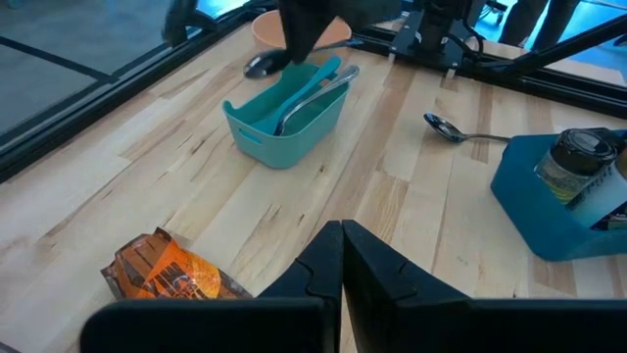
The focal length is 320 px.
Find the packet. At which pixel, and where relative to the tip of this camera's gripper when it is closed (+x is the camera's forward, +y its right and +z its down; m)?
[168, 270], offset (0.157, -0.134, 0.057)

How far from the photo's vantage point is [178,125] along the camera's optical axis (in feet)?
1.39

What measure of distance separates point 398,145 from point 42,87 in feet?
7.74

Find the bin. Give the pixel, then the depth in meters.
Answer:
(286, 147), 0.346 meters

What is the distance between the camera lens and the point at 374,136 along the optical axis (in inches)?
17.09

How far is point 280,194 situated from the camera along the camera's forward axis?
35.7 cm

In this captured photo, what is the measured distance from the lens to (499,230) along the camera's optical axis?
13.48 inches

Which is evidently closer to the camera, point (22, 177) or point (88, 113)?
point (22, 177)

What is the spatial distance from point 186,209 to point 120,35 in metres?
2.72

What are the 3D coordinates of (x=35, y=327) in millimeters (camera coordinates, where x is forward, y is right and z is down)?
(248, -221, 117)

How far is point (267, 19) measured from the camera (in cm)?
50.1

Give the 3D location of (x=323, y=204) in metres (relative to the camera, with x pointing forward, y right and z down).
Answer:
(0.351, 0.009, 0.027)

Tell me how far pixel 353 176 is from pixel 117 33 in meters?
2.81

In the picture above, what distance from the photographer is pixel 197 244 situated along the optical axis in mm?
307

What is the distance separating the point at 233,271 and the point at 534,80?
56.9 centimetres

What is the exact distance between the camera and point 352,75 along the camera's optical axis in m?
0.41

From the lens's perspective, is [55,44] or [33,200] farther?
[55,44]

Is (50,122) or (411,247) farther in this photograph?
(50,122)

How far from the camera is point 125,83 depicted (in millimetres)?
453
